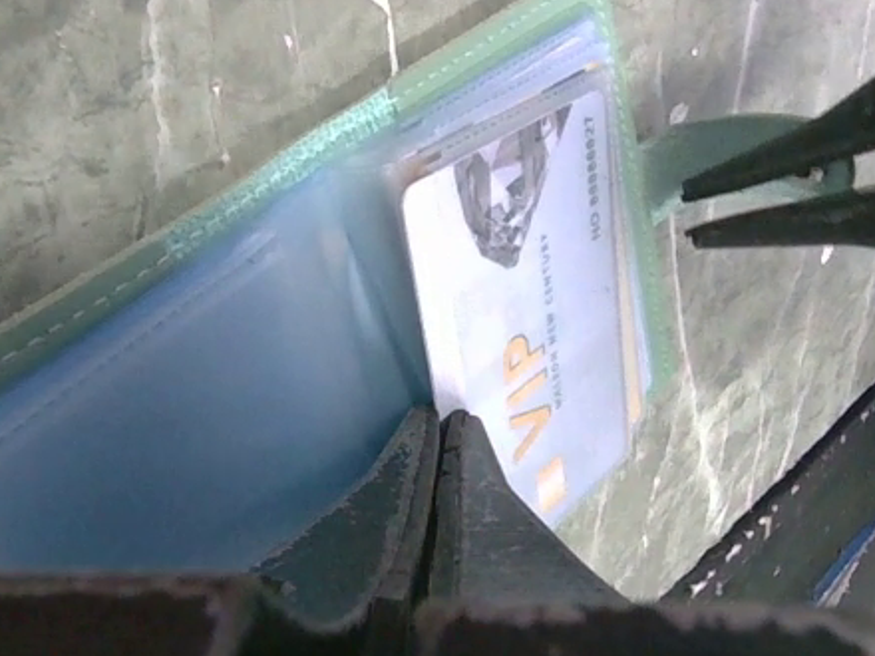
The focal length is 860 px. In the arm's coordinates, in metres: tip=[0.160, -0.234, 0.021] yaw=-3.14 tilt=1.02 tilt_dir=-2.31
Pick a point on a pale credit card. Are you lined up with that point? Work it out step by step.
Pale credit card: pixel (514, 241)
Spot straight below the gripper: (406, 414)
Error right in the image ≈ 0.014 m
Error up in the image ≈ 0.031 m
Image right, in the arm's axes = (cos(yaw), sin(yaw)) = (cos(-3.14), sin(-3.14)) = (-1.000, -0.002)
Image up, in the arm's axes = (-sin(yaw), cos(yaw)) = (0.002, -1.000)
Move = error right · image right + error up · image up = 0.014 · (-1.000, -0.002) + 0.031 · (0.002, -1.000) = (-0.014, -0.031) m
Target = tip + move = (0.160, -0.234) + (-0.014, -0.031) = (0.146, -0.265) m
Distance to move = √((-0.014)² + (-0.031)²) = 0.034 m
Lined up (within 0.02 m)? 0.034 ≥ 0.02, so no
